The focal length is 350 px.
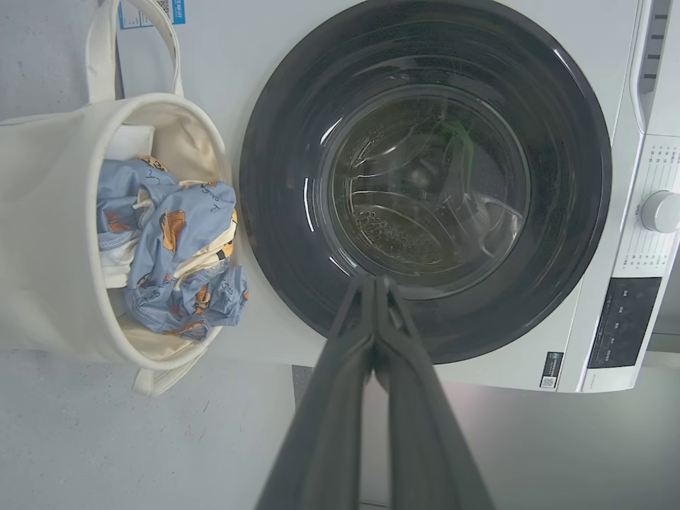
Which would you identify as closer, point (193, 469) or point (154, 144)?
point (154, 144)

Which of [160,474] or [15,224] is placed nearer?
[15,224]

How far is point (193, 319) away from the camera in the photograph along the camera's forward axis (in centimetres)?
46.5

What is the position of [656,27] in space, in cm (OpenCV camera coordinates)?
(38.8, -28.3, 36.0)

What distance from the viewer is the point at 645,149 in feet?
1.342

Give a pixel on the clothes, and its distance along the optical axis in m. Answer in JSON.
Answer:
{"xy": [173, 234], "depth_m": 0.407}

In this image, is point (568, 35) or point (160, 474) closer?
point (568, 35)

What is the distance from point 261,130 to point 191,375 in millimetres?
646

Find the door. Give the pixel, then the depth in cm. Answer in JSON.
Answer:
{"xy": [569, 176], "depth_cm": 41.4}

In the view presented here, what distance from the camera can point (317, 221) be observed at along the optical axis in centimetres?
53.1

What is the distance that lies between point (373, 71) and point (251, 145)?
0.188 m

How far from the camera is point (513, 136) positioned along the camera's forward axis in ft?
1.433

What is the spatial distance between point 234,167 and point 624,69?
21.09 inches

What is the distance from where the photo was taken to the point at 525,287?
1.518 ft

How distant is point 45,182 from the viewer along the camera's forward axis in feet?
1.032

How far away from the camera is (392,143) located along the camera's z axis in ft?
1.641

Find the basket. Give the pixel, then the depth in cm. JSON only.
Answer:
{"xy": [17, 234], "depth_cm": 33.5}

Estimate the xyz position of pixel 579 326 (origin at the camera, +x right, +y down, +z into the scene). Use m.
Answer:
(0.375, 0.114, 0.503)

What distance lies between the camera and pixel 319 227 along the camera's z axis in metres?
0.533

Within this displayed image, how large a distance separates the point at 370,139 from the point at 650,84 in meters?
0.376
